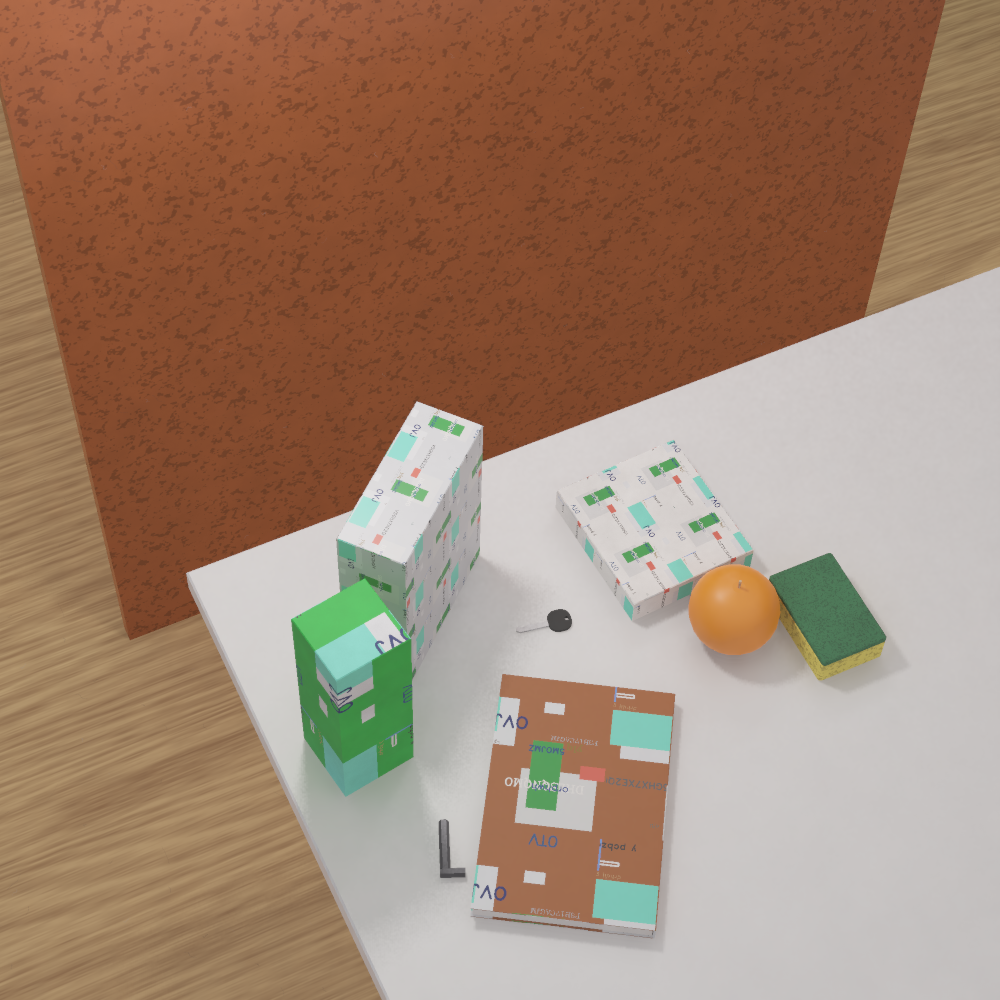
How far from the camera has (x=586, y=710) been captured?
1.872 metres

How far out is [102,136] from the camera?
1.972 meters

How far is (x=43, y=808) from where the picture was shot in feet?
8.255

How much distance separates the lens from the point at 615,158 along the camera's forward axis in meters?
2.340

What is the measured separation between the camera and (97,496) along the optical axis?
2392mm

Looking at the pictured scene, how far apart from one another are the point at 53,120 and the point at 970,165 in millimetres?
1644

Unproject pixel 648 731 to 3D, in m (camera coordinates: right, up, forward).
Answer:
(0.130, -0.202, 1.862)

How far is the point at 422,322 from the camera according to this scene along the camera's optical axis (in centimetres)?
241.3

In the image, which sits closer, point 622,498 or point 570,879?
point 570,879

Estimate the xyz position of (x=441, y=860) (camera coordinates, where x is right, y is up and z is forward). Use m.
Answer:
(-0.049, -0.304, 1.799)

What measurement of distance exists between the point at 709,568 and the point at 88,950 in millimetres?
926

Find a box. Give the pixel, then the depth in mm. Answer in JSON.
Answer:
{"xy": [651, 528], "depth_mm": 1968}

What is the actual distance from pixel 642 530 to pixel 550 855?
1.095 feet

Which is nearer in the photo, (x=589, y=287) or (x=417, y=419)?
(x=417, y=419)

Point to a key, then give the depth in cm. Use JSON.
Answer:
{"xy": [552, 622], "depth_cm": 193.9}

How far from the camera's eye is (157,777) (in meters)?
2.543

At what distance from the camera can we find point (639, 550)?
1.954 meters

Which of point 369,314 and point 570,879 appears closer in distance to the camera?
point 570,879

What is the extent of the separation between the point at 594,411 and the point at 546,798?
3.202 ft
